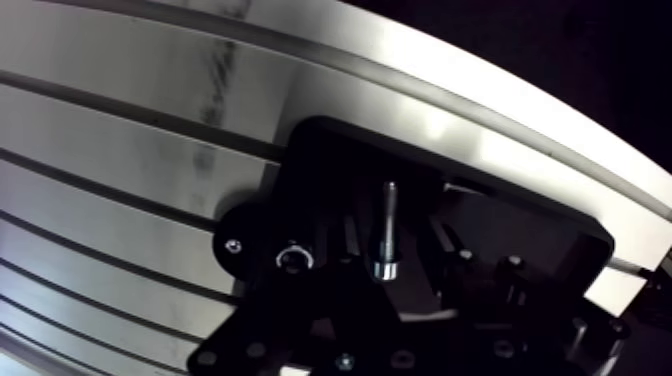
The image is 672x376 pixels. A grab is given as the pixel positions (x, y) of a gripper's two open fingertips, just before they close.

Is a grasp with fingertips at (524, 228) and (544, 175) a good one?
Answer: Yes

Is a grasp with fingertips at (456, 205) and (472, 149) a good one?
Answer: Yes

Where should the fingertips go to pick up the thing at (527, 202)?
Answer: [[478, 211], [498, 152]]

